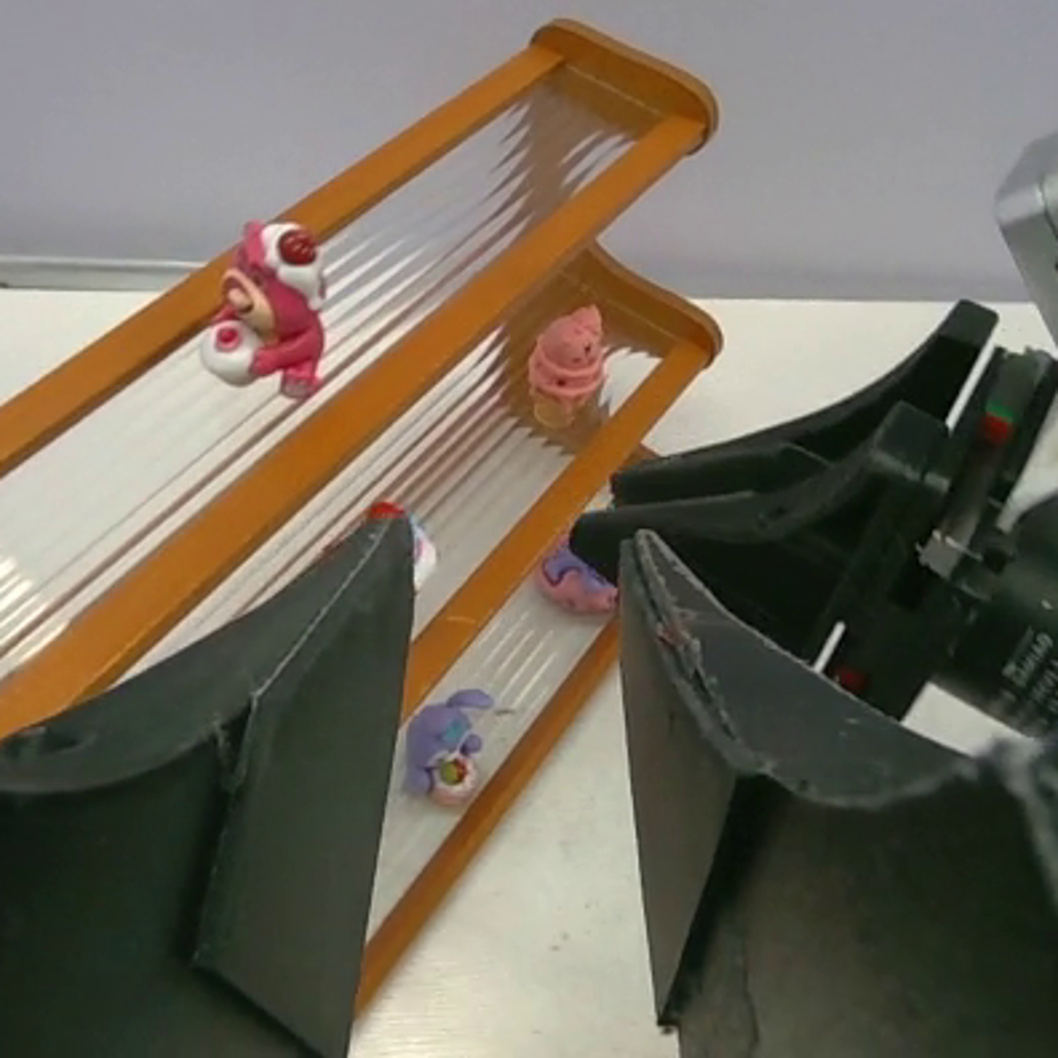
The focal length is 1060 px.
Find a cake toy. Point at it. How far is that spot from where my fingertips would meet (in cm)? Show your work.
Where the fingertips would meet: pixel (512, 550), depth ≈ 14.9 cm
Cake toy: pixel (265, 335), depth ≈ 36.2 cm
Ahead = object depth − fingertip depth = 36.2 − 14.9 = 21.3 cm
Right of the fingertips ≈ -9.2 cm
Down from the fingertips ≈ -4.9 cm
Total distance = √(ahead² + right² + down²) = √(21.3² + (-9.2)² + (-4.9)²) = 23.7 cm
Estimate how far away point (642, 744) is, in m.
0.111
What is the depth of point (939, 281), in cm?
92.9
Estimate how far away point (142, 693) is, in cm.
8.6
